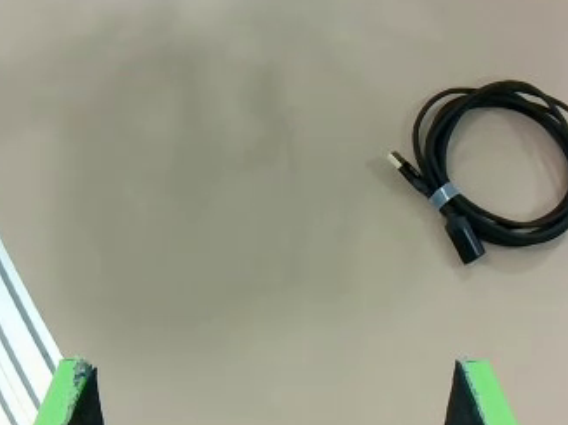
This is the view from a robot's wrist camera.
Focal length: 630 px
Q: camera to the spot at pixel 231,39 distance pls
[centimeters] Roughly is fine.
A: 50 centimeters.
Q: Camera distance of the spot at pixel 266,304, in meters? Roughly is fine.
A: 0.42 meters.
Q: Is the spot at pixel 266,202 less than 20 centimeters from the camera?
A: Nope.
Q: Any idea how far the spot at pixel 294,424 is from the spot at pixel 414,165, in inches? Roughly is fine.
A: 8 inches.
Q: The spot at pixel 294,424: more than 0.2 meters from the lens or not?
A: Yep.
